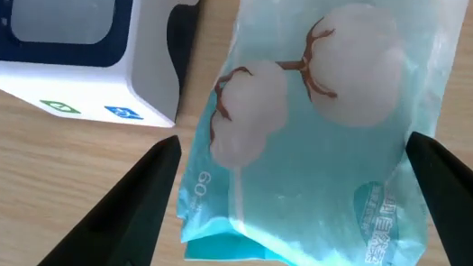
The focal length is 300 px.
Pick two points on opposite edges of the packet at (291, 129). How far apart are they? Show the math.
Real span ≈ 8.8 cm
Endpoints: (203, 114), (404, 150)
Span in pixels = √((404 - 203)² + (150 - 114)²) = 204 px
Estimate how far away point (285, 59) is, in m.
0.12
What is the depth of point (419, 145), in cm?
11.0
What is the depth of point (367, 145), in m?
0.12
